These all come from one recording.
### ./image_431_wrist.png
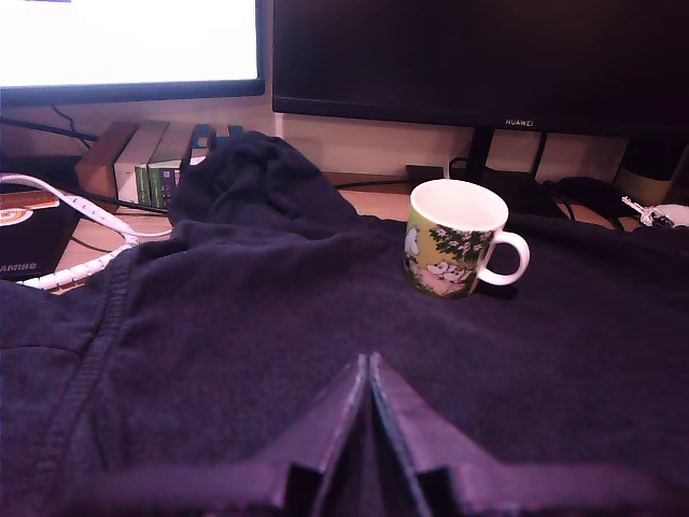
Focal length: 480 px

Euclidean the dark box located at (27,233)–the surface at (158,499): 0.47 m.
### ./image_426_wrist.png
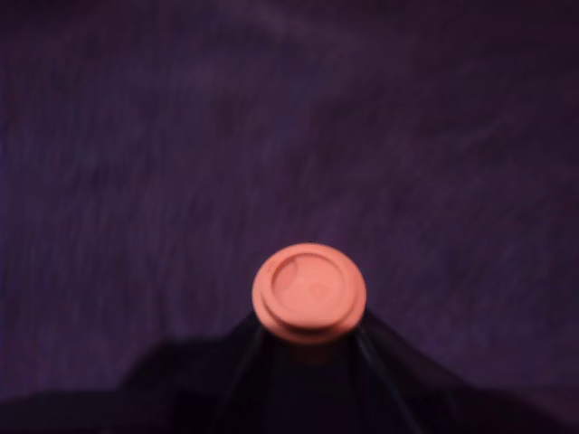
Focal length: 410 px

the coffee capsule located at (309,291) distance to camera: 0.09 m.
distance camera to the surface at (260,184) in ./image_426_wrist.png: 0.19 m.
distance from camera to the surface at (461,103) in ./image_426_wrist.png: 0.23 m.
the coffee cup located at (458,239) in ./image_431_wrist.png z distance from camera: 0.39 m.
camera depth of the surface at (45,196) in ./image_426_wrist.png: 0.17 m.
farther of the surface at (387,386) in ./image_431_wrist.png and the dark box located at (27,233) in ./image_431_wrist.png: The dark box located at (27,233) in ./image_431_wrist.png.
